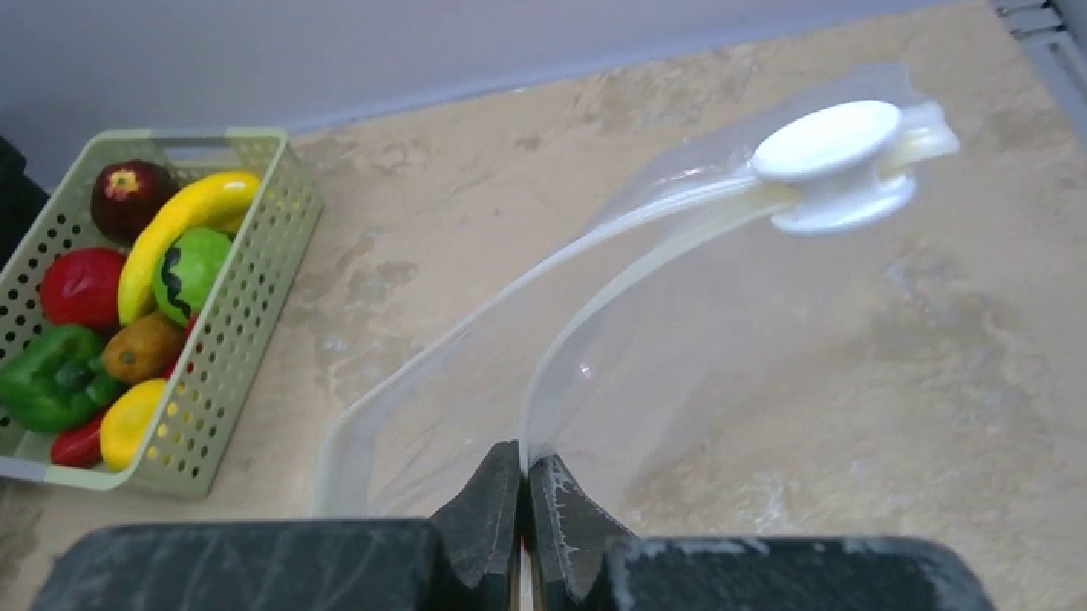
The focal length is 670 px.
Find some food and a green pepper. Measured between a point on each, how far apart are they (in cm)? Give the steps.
Food: pixel (81, 293), depth: about 51.5 cm
Green pepper: pixel (49, 379), depth: about 47.3 cm
Difference in the image plane: about 6.2 cm
Depth difference = 51.5 - 47.3 = 4.2 cm
Straight-line distance = sqrt(difference in the image plane^2 + depth difference^2) = sqrt(6.2^2 + 4.2^2) = 7.5 cm
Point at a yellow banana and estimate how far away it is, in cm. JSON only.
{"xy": [187, 216], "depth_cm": 52.8}
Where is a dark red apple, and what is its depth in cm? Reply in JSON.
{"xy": [127, 196], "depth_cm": 54.1}
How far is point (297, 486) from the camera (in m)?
0.467
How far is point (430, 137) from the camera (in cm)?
61.3
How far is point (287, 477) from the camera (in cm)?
47.2
